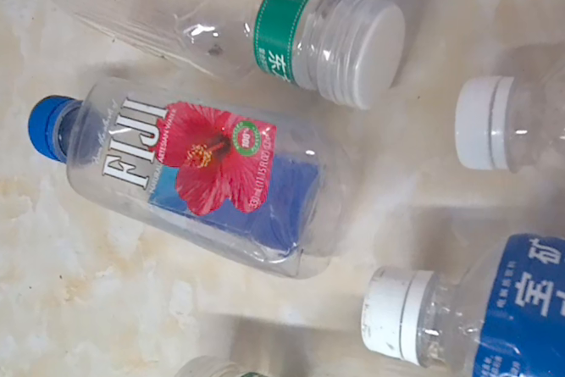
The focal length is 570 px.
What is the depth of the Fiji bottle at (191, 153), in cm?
21.7
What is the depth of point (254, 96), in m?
0.276
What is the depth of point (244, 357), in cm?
27.0
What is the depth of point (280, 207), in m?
0.215
